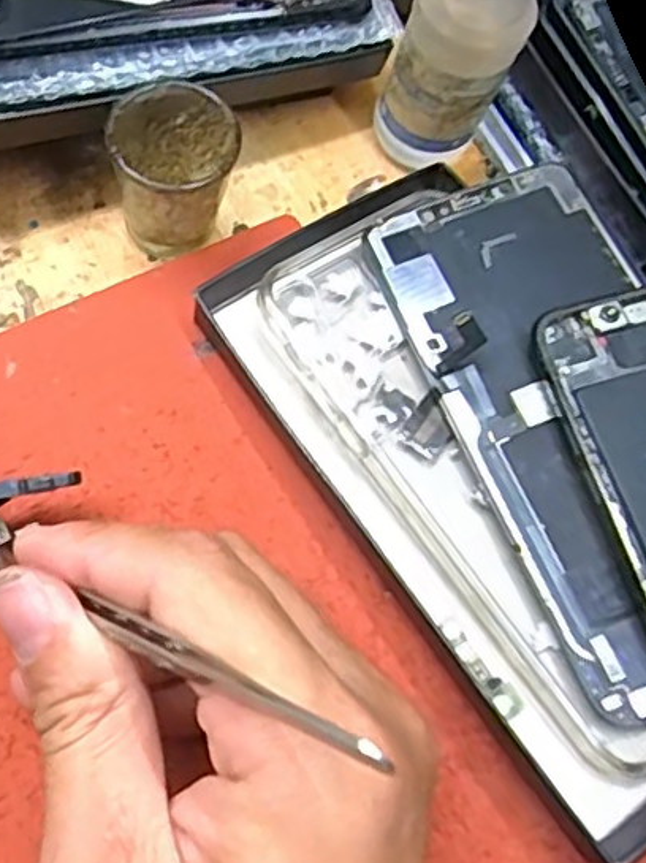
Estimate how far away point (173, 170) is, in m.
0.248
